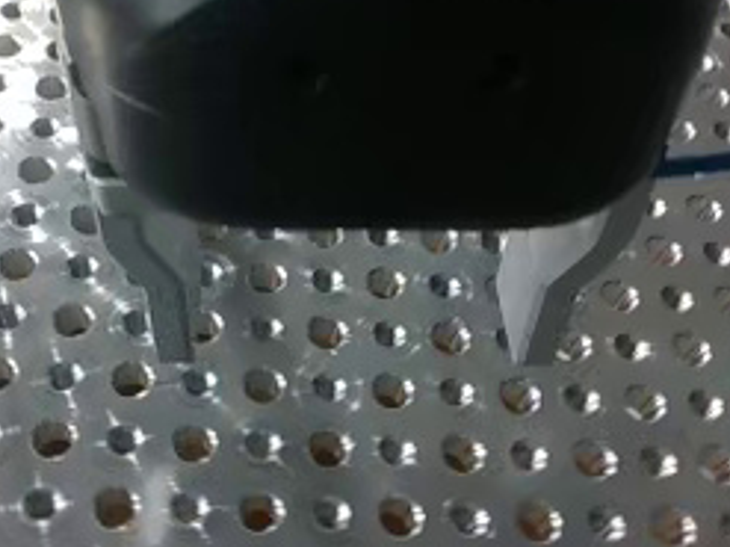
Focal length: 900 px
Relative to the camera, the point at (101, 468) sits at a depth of 17.7 centimetres.
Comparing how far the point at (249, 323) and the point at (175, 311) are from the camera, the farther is the point at (249, 323).
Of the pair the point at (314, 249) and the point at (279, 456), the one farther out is the point at (314, 249).
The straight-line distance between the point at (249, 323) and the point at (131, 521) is 5.1 centimetres.
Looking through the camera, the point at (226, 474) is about 18.1 centimetres away.
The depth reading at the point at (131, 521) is 17.3 centimetres.
